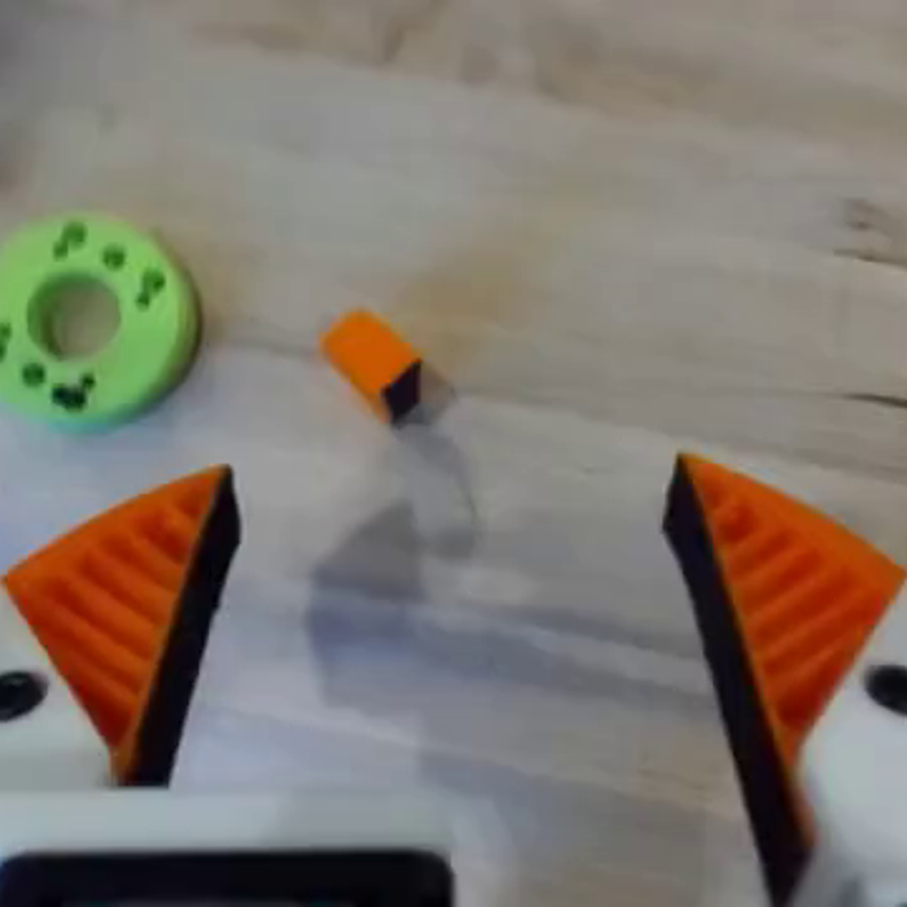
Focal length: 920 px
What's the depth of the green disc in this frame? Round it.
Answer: 0.37 meters or so.
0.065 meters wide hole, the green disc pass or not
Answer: No.
